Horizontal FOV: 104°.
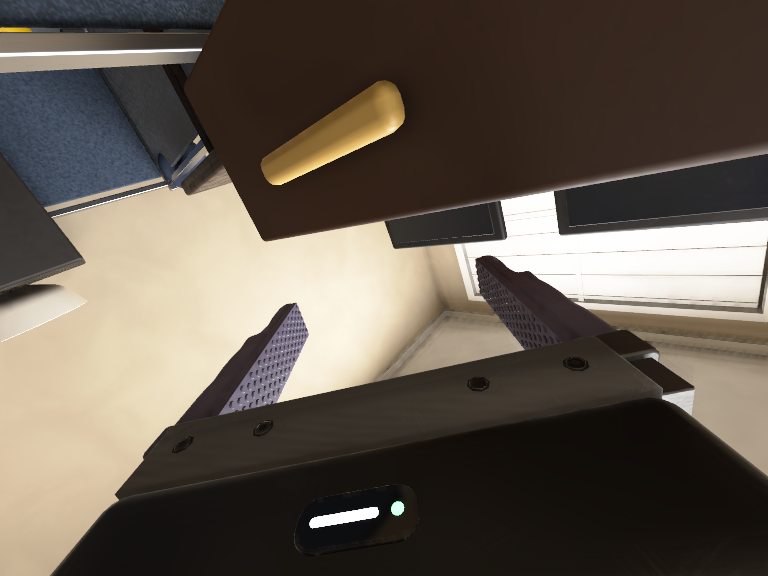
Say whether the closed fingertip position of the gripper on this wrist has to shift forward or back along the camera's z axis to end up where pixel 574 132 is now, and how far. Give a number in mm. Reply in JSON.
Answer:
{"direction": "back", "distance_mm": 101}

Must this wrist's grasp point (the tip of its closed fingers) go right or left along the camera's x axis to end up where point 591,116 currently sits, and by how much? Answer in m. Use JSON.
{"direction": "right", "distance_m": 0.053}

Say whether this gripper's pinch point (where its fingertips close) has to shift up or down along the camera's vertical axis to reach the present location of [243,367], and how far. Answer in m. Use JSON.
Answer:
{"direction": "down", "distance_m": 0.026}

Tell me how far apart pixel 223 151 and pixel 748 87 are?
258 millimetres

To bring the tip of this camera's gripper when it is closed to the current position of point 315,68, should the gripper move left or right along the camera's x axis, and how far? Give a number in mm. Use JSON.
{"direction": "left", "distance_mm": 32}

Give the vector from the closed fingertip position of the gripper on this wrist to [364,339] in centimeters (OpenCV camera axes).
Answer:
(-17.6, 45.3, 248.9)

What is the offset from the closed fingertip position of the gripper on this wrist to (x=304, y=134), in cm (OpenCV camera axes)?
(-3.7, -7.2, -5.7)

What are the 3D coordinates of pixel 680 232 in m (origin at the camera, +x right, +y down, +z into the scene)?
(1.776, -0.332, 1.795)

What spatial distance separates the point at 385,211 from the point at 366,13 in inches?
2.85

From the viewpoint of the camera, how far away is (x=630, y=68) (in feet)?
0.23

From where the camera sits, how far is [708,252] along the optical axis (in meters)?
1.76

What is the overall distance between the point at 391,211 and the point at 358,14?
0.07 metres

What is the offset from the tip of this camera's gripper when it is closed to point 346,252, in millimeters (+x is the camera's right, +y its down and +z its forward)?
(-315, -302, 2314)

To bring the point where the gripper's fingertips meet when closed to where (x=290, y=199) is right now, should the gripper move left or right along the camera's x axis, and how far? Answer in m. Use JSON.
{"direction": "left", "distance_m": 0.064}

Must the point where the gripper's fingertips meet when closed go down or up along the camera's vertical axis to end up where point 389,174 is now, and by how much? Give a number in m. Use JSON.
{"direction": "up", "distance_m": 0.057}

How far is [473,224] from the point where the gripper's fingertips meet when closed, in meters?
0.89

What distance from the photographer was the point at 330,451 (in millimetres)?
59

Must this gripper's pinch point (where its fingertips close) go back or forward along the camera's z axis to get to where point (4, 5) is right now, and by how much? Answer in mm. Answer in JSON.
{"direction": "forward", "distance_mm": 172}

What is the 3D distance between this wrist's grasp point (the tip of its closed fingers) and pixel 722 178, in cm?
81.2

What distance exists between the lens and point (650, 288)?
203.9cm
